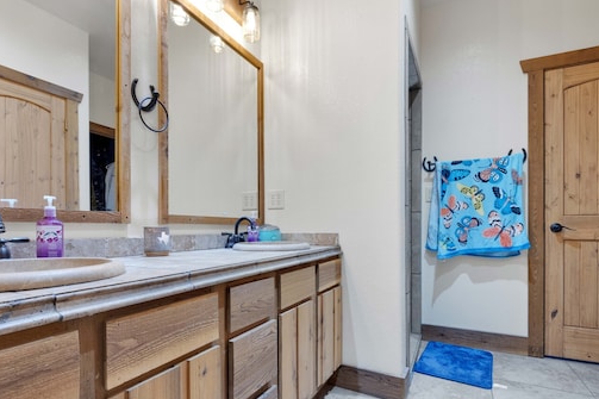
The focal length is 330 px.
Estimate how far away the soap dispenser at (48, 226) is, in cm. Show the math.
Edges: (50, 195), (49, 257)
Physical size ~ 18.7 cm
Apparent size = sqrt((50 - 49)**2 + (257 - 195)**2) = 62 px
Distance from the camera = focal length * physical size / apparent size = 330 * 18.7 / 62 = 99.5 cm
